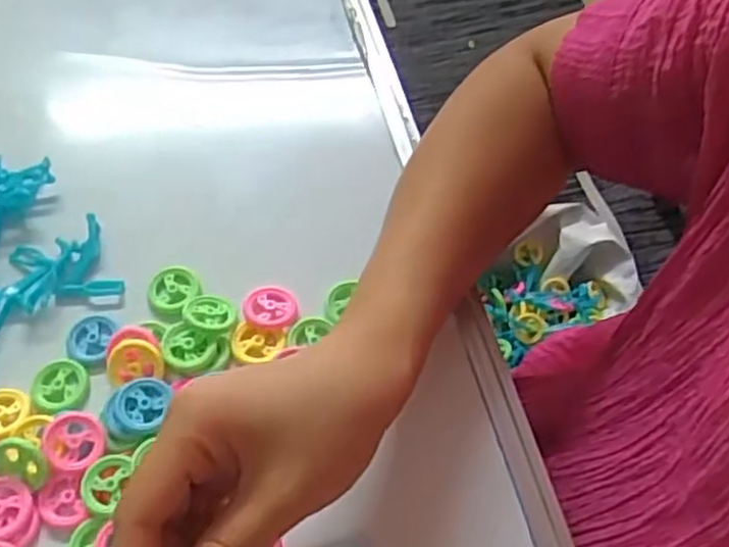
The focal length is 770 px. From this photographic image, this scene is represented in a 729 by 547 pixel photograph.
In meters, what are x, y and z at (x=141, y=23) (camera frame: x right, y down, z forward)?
(-0.163, -0.181, 0.552)

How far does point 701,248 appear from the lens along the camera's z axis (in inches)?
13.97

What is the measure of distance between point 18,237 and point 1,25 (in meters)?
0.198

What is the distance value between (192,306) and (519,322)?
43.3 centimetres

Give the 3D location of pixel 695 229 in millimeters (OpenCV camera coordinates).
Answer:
(151, -20, 357)

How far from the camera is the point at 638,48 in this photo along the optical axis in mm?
368

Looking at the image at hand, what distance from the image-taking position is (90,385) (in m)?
0.406

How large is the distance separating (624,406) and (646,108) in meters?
0.150

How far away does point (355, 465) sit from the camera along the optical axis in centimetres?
29.6

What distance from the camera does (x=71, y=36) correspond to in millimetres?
555

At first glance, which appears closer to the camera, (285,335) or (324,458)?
(324,458)

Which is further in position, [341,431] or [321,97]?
[321,97]

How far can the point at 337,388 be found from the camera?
0.299 meters

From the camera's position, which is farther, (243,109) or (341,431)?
(243,109)

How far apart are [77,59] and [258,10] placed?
139 mm

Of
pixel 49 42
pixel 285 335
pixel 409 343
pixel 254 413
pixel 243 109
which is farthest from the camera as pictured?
pixel 243 109

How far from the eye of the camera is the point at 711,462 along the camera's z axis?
32.3 centimetres

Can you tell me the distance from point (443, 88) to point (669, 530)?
3.181 feet

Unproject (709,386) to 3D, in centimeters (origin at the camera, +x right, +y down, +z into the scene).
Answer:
(14.8, 4.8, 33.6)

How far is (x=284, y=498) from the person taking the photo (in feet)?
0.916

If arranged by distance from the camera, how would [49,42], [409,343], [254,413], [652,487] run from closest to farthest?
[254,413] < [409,343] < [652,487] < [49,42]

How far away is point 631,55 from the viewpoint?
371mm

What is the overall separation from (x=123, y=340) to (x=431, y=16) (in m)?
1.050
